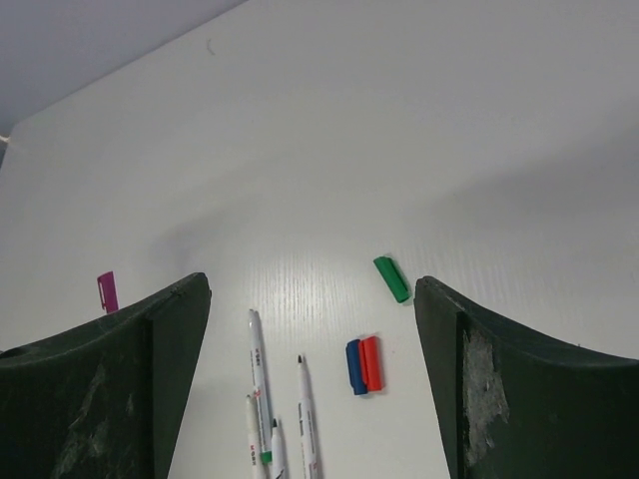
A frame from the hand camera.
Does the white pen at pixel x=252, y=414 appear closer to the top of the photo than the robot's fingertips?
No.
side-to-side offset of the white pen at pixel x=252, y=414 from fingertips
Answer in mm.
That's 62 millimetres to the left.
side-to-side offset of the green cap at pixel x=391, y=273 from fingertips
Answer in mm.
That's 55 millimetres to the right.
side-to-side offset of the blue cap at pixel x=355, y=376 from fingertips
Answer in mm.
That's 25 millimetres to the right.
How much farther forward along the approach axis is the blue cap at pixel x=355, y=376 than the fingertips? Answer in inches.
Around 1.1 inches forward.
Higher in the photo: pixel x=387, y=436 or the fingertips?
The fingertips are higher in the photo.
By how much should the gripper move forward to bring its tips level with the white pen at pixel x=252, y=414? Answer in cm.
1.4 centimetres ahead.
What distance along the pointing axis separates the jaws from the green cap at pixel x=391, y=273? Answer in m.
0.097 metres or so.
